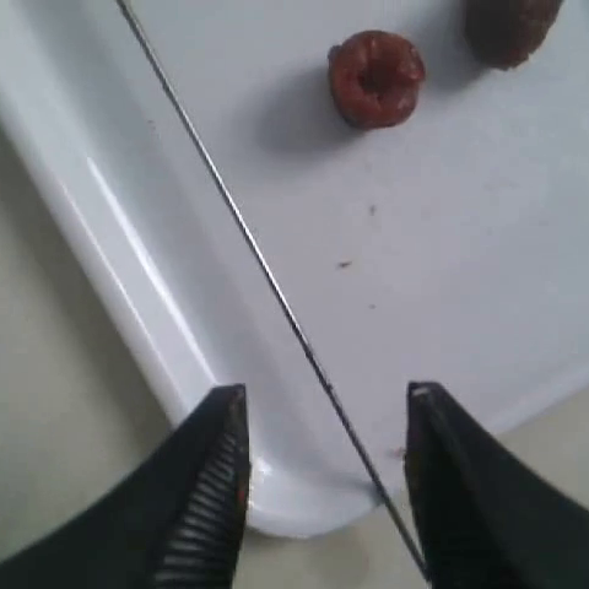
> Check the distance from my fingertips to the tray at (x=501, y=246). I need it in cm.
9.8 cm
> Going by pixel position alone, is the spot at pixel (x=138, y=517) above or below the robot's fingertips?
below
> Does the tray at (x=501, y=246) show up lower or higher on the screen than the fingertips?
higher
